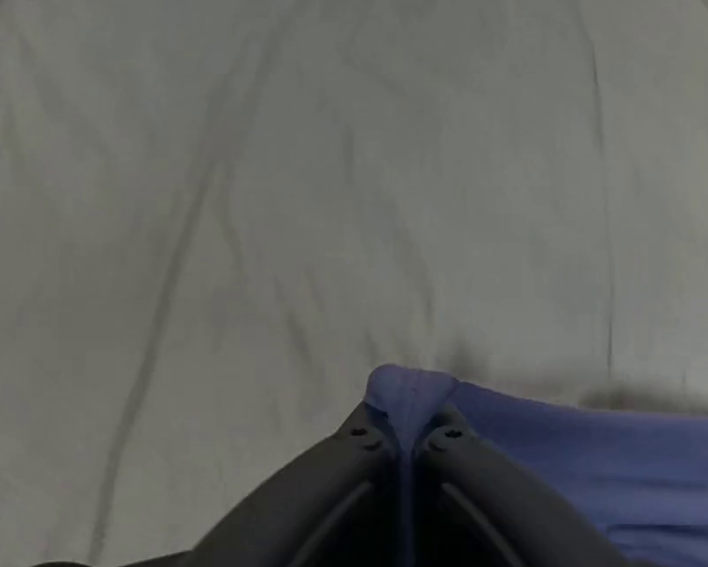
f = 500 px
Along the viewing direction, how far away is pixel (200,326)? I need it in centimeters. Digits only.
27.4

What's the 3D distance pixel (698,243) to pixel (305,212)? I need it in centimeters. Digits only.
28.3

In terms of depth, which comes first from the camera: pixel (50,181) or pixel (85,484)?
pixel (85,484)

